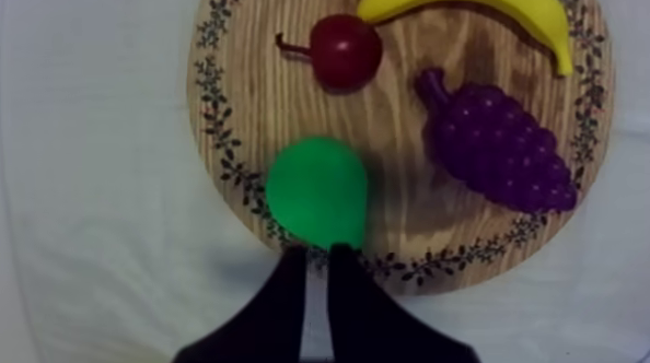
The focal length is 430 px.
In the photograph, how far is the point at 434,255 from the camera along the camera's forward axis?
1.027ft

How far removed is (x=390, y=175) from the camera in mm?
312

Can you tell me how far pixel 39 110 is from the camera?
345mm

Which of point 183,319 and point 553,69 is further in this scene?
point 183,319

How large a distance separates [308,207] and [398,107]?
10.1 centimetres

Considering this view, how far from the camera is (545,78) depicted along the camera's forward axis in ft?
0.911

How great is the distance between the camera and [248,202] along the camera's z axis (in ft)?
1.054

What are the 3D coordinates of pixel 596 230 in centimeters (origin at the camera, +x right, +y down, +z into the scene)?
(22.7, 4.0, 29.8)

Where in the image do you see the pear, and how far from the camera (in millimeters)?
(317, 191), 264 millimeters

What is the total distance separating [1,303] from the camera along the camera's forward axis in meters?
0.412

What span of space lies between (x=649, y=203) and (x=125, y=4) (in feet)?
1.584

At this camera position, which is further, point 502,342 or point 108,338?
point 108,338

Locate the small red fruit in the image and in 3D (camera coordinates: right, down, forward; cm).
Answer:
(345, 53), at (1.3, -8.0, 25.4)

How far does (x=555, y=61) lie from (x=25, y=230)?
532mm

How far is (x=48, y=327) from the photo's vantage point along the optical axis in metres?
0.408

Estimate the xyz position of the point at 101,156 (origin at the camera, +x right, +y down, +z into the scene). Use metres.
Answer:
(-0.202, -0.022, 0.345)

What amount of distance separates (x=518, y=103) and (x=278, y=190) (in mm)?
165

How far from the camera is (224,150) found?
0.315m
